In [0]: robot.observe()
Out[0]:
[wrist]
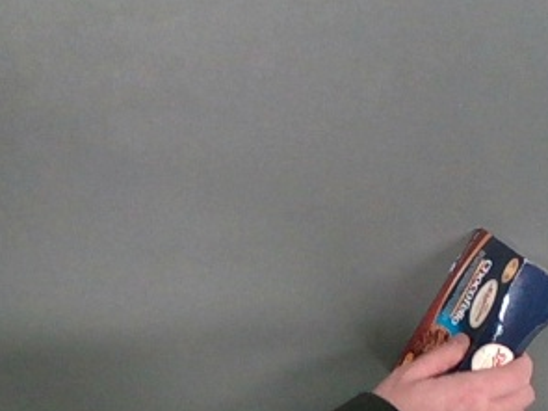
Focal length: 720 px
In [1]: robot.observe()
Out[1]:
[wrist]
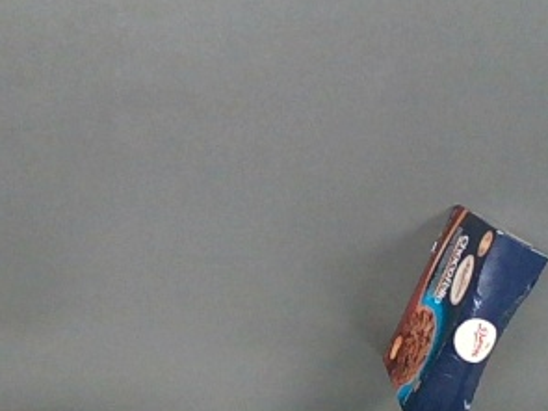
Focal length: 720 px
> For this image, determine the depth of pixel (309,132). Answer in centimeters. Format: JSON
{"answer_cm": 61.2}
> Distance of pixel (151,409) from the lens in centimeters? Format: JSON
{"answer_cm": 66.1}
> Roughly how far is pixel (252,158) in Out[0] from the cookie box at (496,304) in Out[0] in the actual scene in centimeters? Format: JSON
{"answer_cm": 21.2}
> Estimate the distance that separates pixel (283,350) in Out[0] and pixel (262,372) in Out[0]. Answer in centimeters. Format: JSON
{"answer_cm": 2.7}
